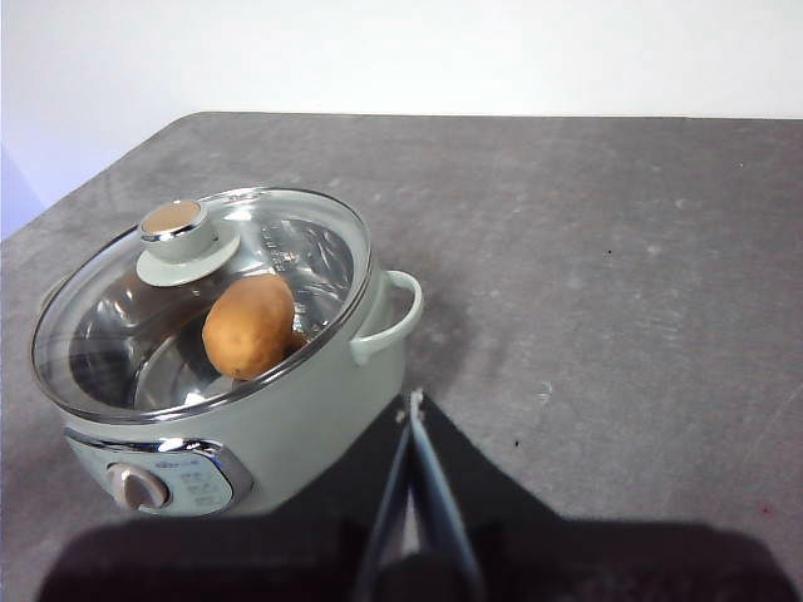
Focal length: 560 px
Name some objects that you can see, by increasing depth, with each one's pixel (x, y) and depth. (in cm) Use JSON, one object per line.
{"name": "brown potato", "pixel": [247, 331], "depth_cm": 41.6}
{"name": "glass lid", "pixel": [119, 340], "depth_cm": 44.9}

